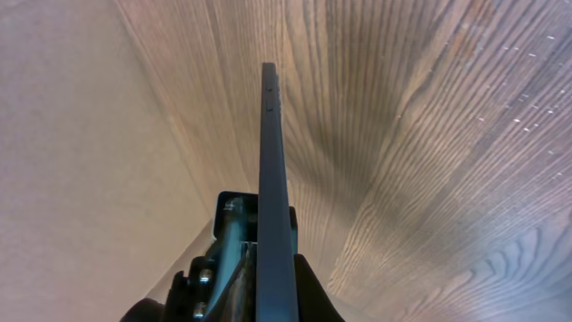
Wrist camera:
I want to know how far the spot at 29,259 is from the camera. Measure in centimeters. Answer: About 41.0 centimeters.
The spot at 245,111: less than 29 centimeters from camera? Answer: No.
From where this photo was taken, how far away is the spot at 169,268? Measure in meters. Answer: About 0.757 meters.
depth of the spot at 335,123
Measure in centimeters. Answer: About 32.2 centimeters.
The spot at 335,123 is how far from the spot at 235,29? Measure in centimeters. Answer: About 14.2 centimeters.
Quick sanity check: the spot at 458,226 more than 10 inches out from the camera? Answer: Yes.
